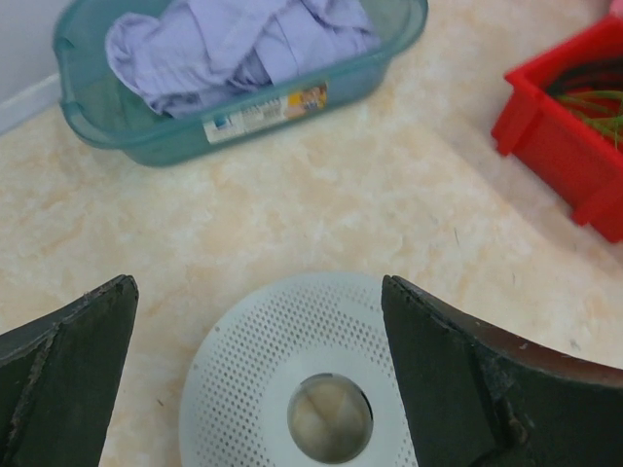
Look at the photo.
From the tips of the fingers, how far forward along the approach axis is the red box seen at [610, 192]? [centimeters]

Around 14.9 centimeters

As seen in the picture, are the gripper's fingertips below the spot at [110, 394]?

No

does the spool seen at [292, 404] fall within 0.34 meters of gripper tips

Yes

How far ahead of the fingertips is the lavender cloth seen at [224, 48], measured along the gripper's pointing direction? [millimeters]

Around 324 millimeters

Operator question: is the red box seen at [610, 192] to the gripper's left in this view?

No

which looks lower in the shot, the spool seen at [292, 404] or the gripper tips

The spool seen at [292, 404]

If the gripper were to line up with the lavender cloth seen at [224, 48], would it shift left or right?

Left

